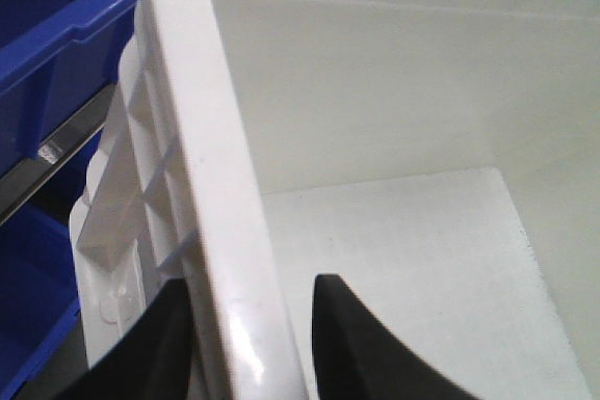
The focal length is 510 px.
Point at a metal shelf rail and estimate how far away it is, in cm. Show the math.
Position in the image: (33, 178)
Opposite edges: (8, 171), (32, 196)
Apparent size = √((32 - 8)² + (196 - 171)²) = 35 px
Physical size ≈ 3.5 cm
Depth = focal length × physical size / apparent size = 510 × 3.5 / 35 = 51.0 cm
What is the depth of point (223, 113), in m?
0.122
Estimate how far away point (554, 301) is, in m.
0.419
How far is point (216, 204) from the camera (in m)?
0.110
